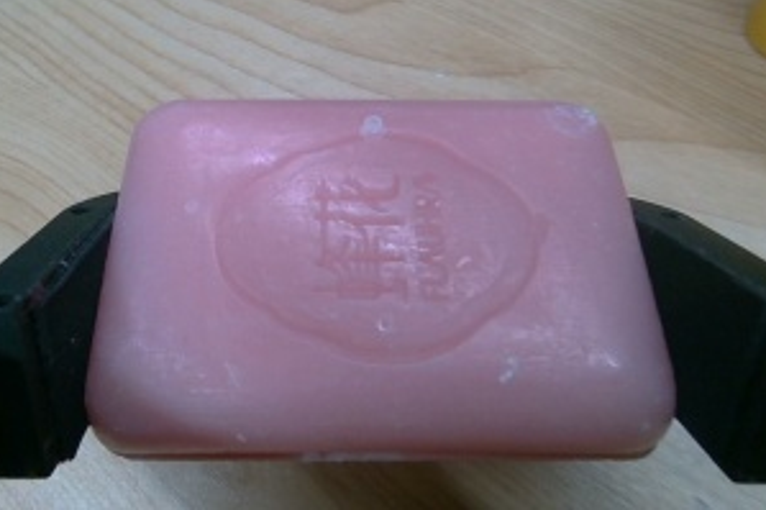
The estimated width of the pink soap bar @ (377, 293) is 4.7cm.
